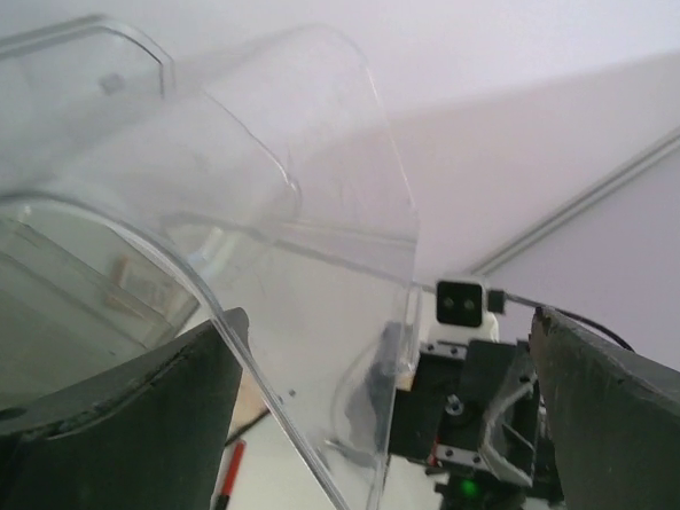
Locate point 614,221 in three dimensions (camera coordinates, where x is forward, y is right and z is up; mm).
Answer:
(950, 559, 68)

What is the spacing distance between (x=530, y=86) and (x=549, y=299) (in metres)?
0.487

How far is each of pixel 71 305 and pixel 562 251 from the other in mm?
891

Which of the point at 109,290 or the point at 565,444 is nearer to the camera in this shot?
the point at 565,444

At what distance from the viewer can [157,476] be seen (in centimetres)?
9.6

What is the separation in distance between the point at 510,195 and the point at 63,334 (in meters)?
0.753

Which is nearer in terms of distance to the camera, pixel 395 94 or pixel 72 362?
pixel 72 362

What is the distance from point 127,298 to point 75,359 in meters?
0.093

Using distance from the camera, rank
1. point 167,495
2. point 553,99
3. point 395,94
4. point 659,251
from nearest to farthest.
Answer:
1. point 167,495
2. point 395,94
3. point 553,99
4. point 659,251

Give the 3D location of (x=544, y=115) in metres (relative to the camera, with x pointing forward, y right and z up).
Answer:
(0.767, 0.331, 0.227)

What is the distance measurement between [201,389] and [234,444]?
518mm

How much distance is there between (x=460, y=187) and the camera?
0.869m

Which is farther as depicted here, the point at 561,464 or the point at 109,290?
the point at 109,290

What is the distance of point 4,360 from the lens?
1.584ft

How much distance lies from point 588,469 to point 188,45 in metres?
0.570

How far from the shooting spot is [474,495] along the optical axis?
16.48 inches

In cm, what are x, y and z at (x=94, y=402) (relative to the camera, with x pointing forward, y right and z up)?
(8.4, -4.0, -2.4)

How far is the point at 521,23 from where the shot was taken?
0.616 metres

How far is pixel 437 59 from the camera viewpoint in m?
0.633

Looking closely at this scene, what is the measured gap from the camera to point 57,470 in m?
0.069

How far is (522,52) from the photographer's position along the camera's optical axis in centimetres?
65.3

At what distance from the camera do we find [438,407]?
360 millimetres

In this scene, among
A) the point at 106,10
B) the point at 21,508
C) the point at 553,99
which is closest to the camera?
the point at 21,508
